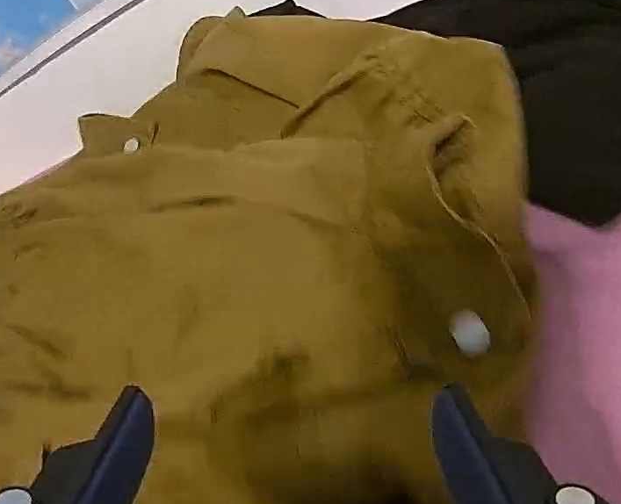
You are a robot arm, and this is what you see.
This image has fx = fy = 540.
The real-world distance between the surface at [484, 471] and the surface at [550, 1] is approximately 31 cm.
The image puts the surface at [465, 419] at a depth of 10 cm.
Of the surface at [550, 1] and the surface at [484, 471], the one sitting further away is the surface at [550, 1].
Weighing the surface at [127, 3] against the surface at [272, 111] for camera distance, the nearer is the surface at [272, 111].
Measured from the camera, the farther of the surface at [512, 462] and the surface at [172, 105] is the surface at [172, 105].
